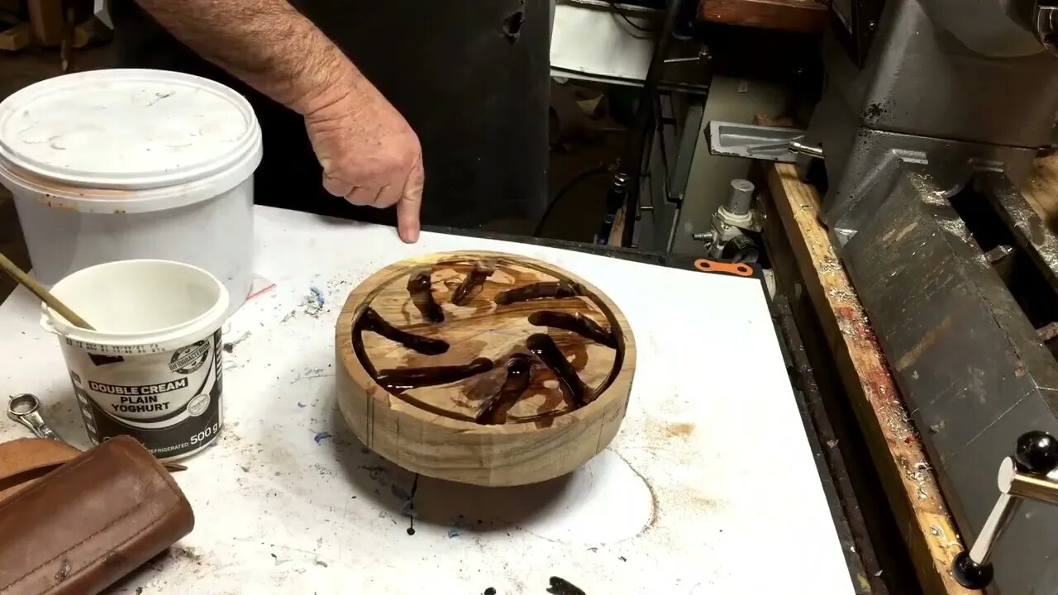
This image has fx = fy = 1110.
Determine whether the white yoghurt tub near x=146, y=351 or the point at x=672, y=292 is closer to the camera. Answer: The white yoghurt tub near x=146, y=351.
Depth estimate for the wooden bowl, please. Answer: About 24.2 inches.
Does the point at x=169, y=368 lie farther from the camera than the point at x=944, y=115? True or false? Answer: False.
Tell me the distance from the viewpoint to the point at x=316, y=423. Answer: About 26.7 inches.
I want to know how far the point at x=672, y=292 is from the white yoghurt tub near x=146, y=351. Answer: About 15.4 inches.
